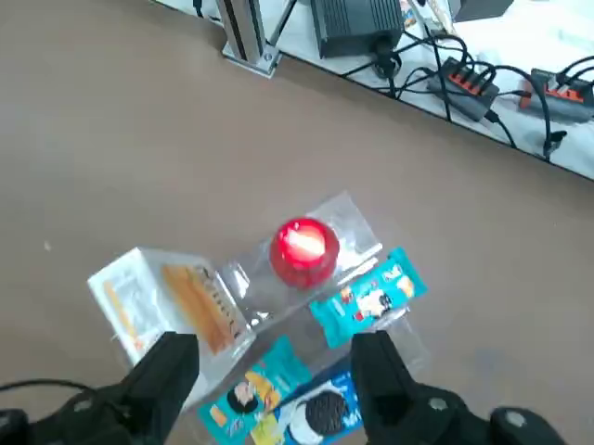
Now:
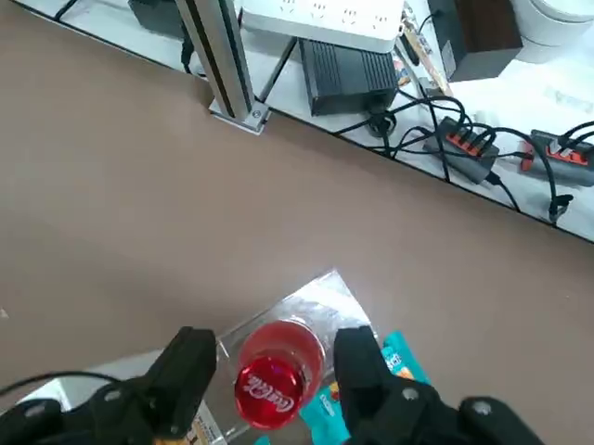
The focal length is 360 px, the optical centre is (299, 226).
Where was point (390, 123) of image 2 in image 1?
[395, 64]
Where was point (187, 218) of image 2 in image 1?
[206, 157]
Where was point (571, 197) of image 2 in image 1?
[564, 133]
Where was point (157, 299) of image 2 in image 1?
[182, 231]
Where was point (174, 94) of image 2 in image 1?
[188, 38]
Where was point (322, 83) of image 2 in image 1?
[331, 25]
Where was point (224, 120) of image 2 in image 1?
[236, 63]
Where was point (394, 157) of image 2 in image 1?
[399, 97]
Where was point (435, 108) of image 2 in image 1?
[439, 49]
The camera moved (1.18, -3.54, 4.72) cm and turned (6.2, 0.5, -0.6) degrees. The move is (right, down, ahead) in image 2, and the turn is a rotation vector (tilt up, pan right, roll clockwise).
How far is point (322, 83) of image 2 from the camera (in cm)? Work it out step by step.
In image 1: (331, 25)
Lens distortion: small
With the camera's turn undone = (331, 25) rotated by (-6.2, -0.5, 0.6) degrees = (328, 74)
Disparity in y = 74 - 83 = -9 px, too small to triangulate
Depth by eye: about 48.5 cm
